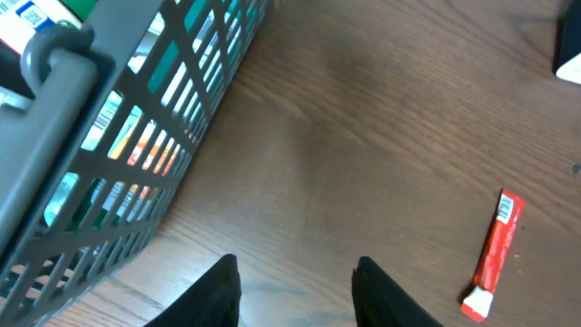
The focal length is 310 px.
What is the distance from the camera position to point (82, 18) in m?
0.291

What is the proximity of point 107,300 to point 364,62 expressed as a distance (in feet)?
1.309

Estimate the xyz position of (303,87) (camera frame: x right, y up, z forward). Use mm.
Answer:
(16, 93, 379)

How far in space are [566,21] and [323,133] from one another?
372mm

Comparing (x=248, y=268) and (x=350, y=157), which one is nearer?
(x=248, y=268)

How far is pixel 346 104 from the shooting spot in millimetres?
379

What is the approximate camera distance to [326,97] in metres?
0.379

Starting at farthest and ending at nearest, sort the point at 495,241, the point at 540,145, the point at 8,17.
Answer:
the point at 540,145
the point at 495,241
the point at 8,17

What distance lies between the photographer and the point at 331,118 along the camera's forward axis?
375 mm

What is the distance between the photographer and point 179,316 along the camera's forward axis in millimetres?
60

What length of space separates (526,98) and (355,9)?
25.2 centimetres

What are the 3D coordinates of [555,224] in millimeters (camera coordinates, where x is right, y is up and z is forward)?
(327, -75, 375)

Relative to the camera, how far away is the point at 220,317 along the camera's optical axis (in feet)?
0.263

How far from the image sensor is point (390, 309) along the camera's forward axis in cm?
6.3

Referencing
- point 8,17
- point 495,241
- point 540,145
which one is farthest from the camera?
point 540,145

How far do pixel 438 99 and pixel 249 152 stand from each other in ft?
0.806

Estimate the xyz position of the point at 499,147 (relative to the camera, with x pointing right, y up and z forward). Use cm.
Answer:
(26.4, 2.0, 38.5)

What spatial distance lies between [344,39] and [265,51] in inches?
4.03

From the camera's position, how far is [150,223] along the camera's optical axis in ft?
0.931

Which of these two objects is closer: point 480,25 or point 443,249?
point 443,249

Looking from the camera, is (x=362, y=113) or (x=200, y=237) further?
(x=362, y=113)

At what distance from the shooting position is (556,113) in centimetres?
39.9

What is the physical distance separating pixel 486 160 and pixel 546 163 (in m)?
0.081
